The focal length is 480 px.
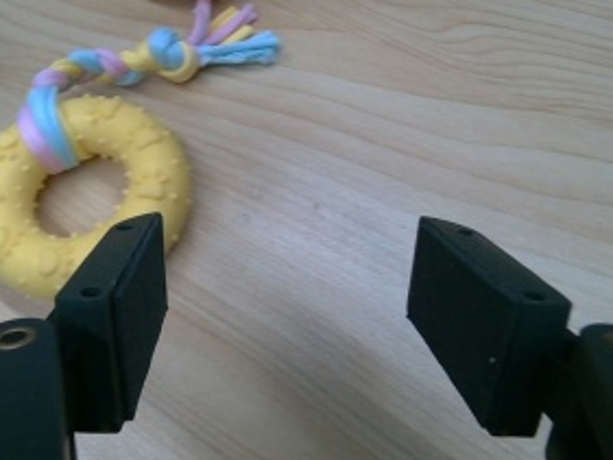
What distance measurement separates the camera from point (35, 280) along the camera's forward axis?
127 mm

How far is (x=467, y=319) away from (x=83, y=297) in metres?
0.062

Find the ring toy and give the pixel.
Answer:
(75, 197)

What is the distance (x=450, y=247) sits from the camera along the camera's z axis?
0.297 feet

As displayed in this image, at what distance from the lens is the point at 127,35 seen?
185mm

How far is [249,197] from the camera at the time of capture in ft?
0.509

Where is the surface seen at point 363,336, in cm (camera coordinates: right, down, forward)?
(1.6, 3.0, 13.7)

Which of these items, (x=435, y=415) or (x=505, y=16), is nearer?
(x=435, y=415)

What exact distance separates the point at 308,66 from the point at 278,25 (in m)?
0.025

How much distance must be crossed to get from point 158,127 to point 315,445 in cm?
10.2

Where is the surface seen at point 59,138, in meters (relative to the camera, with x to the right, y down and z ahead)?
(-0.078, -0.029, 0.141)

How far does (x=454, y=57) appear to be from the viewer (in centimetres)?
18.1

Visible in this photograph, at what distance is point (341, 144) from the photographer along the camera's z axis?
16.4 cm

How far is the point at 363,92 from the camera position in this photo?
0.570 ft

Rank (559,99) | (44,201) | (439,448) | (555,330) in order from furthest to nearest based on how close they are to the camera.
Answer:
(559,99)
(44,201)
(439,448)
(555,330)

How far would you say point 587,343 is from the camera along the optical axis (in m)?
0.071

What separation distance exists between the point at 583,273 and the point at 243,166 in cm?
10.8
